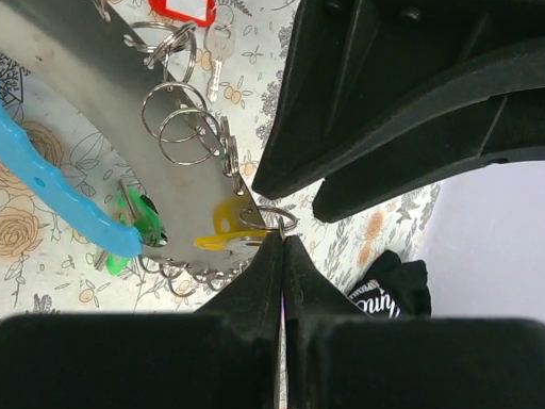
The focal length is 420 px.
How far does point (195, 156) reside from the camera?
0.15 metres

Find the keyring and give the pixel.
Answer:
(274,217)

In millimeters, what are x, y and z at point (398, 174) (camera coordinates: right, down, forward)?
(53, -13, 174)

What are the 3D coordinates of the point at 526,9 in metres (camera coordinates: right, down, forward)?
(0.063, -0.048, 0.099)

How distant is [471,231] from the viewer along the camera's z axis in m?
0.65

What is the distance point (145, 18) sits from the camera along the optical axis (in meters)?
0.24

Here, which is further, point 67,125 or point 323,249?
point 323,249

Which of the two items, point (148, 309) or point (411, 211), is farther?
point (411, 211)

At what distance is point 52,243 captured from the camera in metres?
0.24

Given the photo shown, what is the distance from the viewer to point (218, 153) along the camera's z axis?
0.500ft

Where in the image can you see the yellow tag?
(223,219)

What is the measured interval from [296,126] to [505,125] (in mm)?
80

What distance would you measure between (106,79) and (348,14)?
0.287ft

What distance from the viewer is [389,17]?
0.437 ft

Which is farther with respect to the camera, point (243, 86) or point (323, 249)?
point (323, 249)

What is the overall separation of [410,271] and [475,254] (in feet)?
0.49

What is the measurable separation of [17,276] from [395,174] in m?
0.21

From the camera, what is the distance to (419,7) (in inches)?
4.76

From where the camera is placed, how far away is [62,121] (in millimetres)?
226
